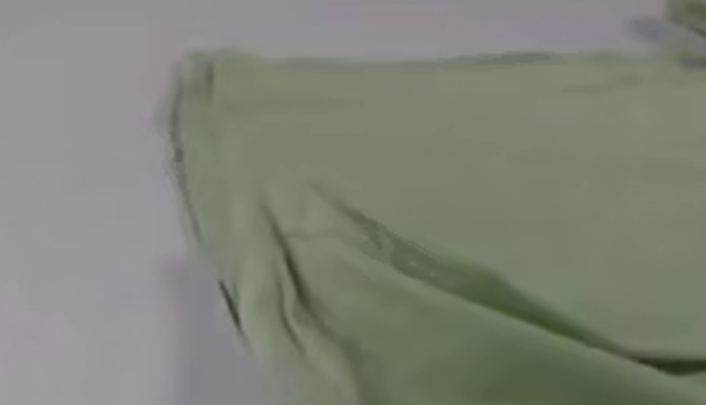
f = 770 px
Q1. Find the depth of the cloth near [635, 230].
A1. around 35.2 cm

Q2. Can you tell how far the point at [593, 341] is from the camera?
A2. around 28.4 cm

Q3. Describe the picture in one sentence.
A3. A blurry close-up of a creased, pale green piece of fabric lying on a plain greyish surface.

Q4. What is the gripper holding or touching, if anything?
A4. No gripper clearly visible

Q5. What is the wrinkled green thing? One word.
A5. Cloth

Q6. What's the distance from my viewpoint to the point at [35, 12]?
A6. around 50.3 cm

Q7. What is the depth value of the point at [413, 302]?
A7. around 28.3 cm

